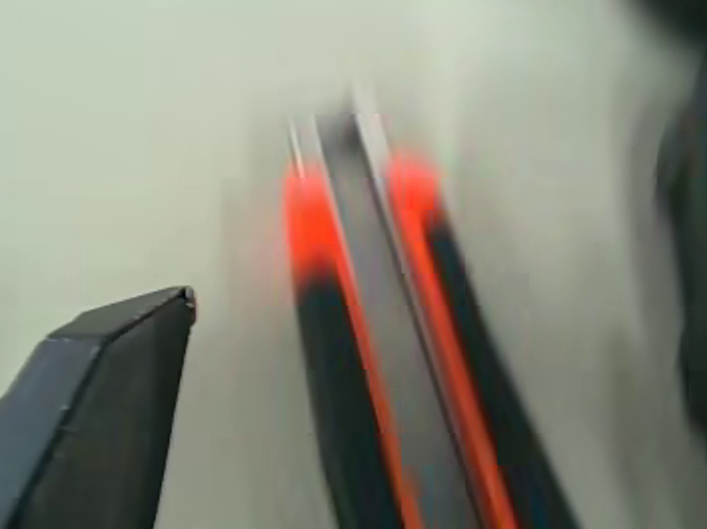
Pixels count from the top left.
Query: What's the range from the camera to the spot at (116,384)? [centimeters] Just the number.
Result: 7.7
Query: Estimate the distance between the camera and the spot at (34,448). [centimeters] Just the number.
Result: 6.5
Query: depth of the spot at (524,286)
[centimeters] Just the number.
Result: 12.4
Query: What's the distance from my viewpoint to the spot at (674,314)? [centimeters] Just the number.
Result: 12.5
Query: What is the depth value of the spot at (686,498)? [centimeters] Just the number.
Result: 11.1
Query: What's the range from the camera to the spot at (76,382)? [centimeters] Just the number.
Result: 7.1
